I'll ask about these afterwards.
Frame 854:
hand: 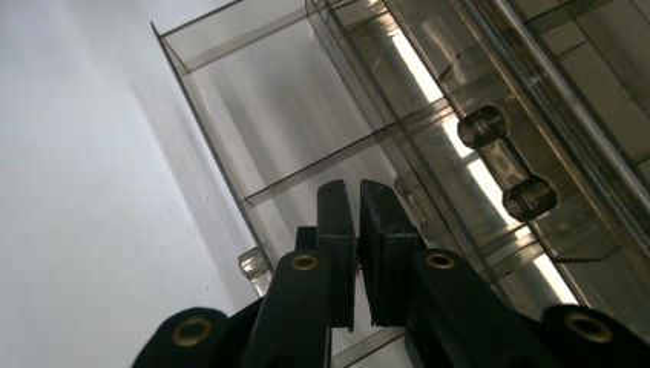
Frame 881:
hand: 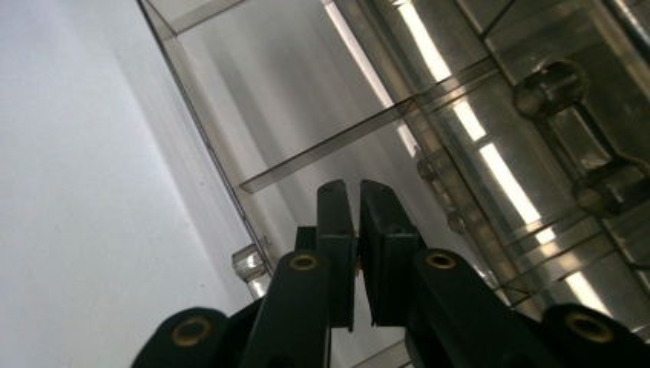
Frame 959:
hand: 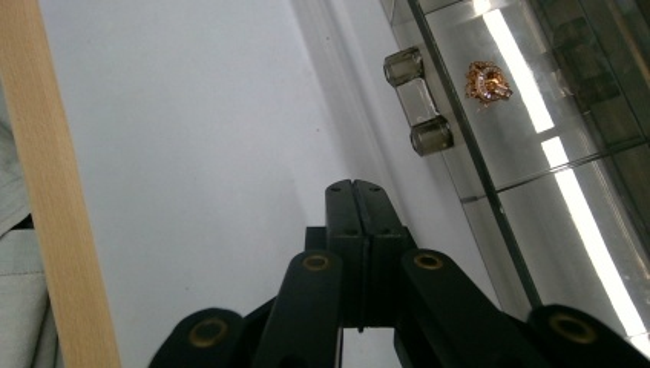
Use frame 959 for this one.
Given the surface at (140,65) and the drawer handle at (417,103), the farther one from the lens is the surface at (140,65).
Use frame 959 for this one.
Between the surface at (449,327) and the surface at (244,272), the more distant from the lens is the surface at (244,272).
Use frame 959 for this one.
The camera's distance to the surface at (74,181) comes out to 0.17 m.
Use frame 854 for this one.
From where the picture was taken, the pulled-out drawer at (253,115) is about 0.19 m away.
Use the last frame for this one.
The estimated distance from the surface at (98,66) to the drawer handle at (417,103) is 0.15 m.
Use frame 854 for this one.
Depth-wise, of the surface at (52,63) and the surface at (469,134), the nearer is the surface at (469,134).
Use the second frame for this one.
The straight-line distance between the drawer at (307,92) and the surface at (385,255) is 0.11 m.
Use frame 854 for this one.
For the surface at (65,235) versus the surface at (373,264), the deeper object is the surface at (65,235).
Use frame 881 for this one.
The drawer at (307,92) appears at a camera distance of 0.17 m.
